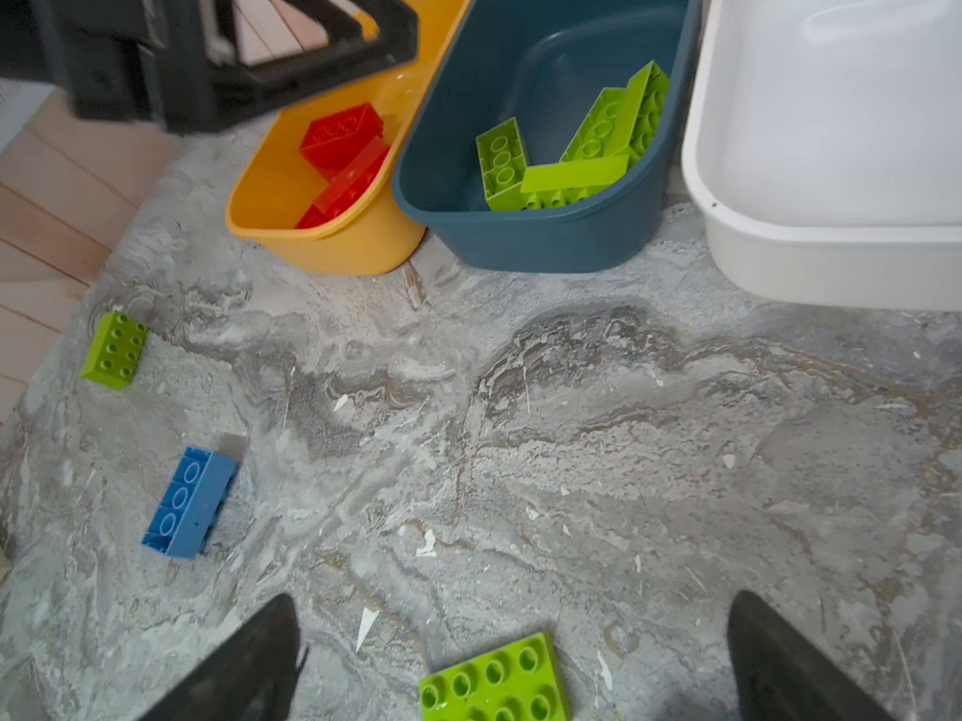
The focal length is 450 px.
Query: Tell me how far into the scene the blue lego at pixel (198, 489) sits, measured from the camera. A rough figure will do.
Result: 31cm
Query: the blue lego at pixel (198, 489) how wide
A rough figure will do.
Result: 4cm
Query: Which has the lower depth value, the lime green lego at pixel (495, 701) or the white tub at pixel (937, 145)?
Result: the lime green lego
